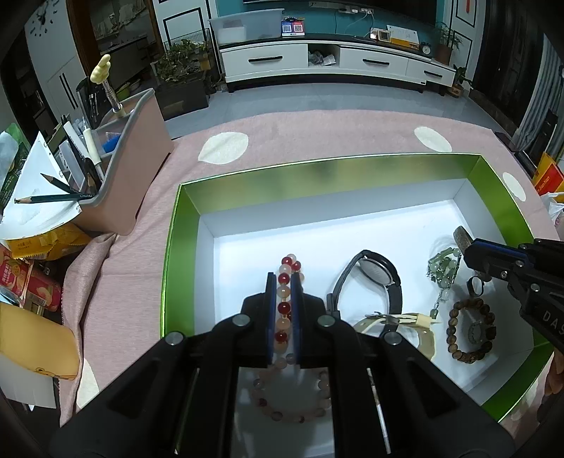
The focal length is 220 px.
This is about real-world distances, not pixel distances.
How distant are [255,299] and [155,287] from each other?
129 mm

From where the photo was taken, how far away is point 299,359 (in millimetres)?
65

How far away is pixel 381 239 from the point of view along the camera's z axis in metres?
0.18

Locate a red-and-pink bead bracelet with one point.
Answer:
(284,308)

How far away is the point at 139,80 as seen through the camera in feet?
6.89

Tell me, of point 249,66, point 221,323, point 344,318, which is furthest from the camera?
point 249,66

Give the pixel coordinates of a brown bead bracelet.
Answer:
[469,331]

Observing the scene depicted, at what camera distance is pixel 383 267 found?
0.441 feet

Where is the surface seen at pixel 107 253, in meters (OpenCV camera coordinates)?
(-0.202, 0.036, 0.189)

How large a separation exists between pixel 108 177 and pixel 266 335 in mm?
209

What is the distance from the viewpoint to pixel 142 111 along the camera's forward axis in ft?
0.65

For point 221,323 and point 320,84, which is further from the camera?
point 320,84

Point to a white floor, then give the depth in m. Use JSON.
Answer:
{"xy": [353, 240], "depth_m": 0.181}

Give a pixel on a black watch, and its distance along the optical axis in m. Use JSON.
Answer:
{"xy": [377, 273], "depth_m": 0.144}

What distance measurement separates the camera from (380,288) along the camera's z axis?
0.15m

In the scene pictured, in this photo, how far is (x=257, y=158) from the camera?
0.25 meters

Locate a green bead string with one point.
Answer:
(442, 268)

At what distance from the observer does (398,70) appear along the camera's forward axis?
4.016ft

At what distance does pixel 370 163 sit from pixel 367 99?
1470 mm

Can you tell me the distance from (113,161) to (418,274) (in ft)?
1.02

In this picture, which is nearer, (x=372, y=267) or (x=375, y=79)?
(x=372, y=267)

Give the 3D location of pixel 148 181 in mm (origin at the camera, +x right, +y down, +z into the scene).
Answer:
(-170, -54, 236)
